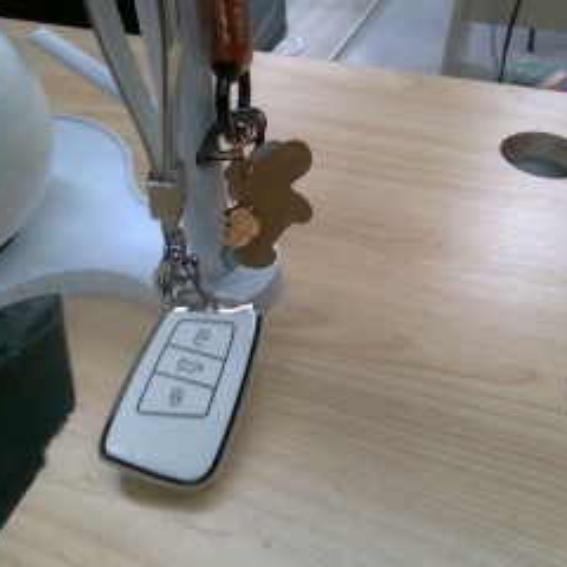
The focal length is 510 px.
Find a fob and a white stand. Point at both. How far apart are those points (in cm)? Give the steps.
Fob: pixel (176, 414), depth ≈ 16.4 cm
White stand: pixel (83, 249), depth ≈ 23.4 cm
Gap in the image plane ≈ 8.1 cm
Depth gap = 23.4 − 16.4 = 7.0 cm
Distance = √(gap in the image plane² + depth gap²) = √(8.1² + 7.0²) = 10.7 cm
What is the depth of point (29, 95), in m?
0.201
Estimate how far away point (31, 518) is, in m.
0.165
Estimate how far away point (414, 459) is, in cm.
17.3
